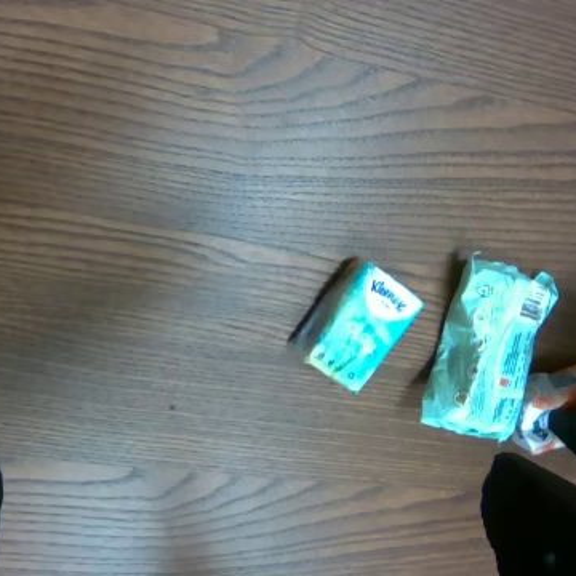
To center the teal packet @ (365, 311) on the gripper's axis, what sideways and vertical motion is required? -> right 8.0 cm, down 8.3 cm
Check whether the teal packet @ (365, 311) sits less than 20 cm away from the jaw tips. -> no
